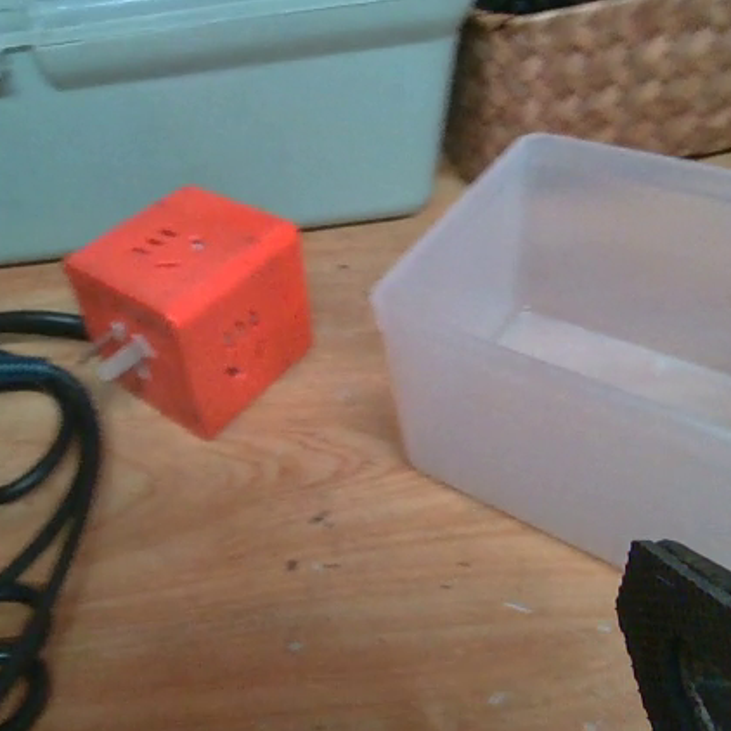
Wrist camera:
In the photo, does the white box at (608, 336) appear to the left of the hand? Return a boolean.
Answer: False
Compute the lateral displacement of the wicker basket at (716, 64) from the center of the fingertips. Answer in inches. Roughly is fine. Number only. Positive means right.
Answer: 7
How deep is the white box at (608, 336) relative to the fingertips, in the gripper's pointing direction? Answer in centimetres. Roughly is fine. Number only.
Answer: 16
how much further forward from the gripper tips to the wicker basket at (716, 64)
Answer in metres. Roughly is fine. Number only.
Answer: 0.25
